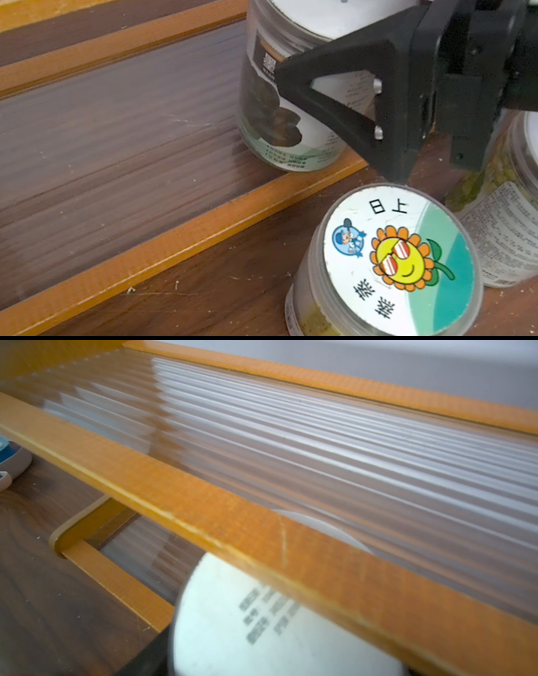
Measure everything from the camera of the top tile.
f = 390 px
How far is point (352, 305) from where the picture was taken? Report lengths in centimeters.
The depth is 17.5 cm.
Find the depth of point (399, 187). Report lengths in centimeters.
Roughly 21.3 cm.
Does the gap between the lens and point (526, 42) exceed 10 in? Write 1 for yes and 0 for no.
0
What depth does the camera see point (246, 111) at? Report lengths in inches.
10.6 in from the camera.
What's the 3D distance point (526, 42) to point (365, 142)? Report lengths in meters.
Somewhere around 0.068 m.
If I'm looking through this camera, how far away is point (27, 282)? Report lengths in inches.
Roughly 9.3 in from the viewpoint.
